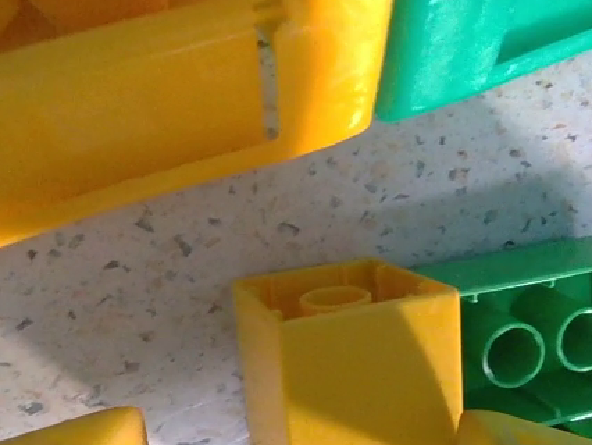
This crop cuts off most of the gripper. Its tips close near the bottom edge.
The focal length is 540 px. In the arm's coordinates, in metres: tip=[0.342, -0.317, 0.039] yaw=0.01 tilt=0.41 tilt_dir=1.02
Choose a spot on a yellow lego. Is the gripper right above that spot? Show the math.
Yellow lego: pixel (352, 352)
Spot straight below the gripper: (299, 438)
Gap right in the image ~ 0.007 m
Gap up in the image ~ 0.017 m
Image right, in the arm's axes = (cos(yaw), sin(yaw)) = (cos(0.01), sin(0.01)) = (1.000, 0.010)
Image up, in the arm's axes = (-sin(yaw), cos(yaw)) = (-0.010, 1.000)
Move = gap right * image right + gap up * image up = 0.007 * (1.000, 0.010) + 0.017 * (-0.010, 1.000) = (0.007, 0.017) m
Goal = tip + move = (0.342, -0.317) + (0.007, 0.017) = (0.349, -0.300) m
Distance to move = sqrt(0.007**2 + 0.017**2) = 0.018 m
Lined up (within 0.02 m)? 0.018 < 0.02, so yes
